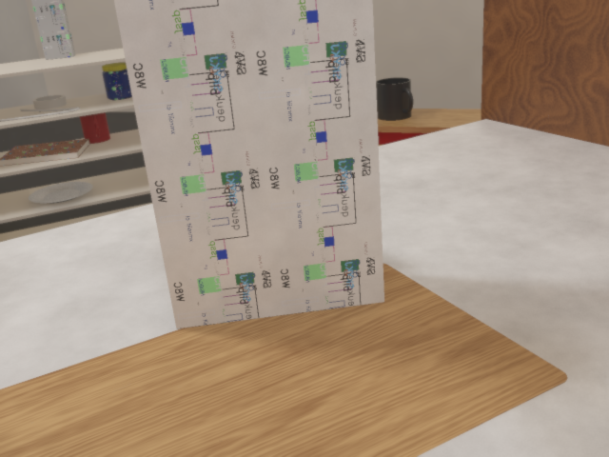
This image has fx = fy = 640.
* **camera-to-surface at column 230, row 218 distance:** 489 mm
* **extra depth of the surface at column 506, row 161 over the surface at column 370, row 247:** 334 mm
* **camera depth of the surface at column 10, row 254:** 696 mm
* **camera range to the surface at column 363, row 7:** 440 mm
* **the surface at column 499, row 413 camera distance:** 397 mm
* **lens-to-surface at column 431, row 146 distance:** 938 mm
* **direct distance the surface at column 230, row 218–the surface at column 431, row 146:** 523 mm
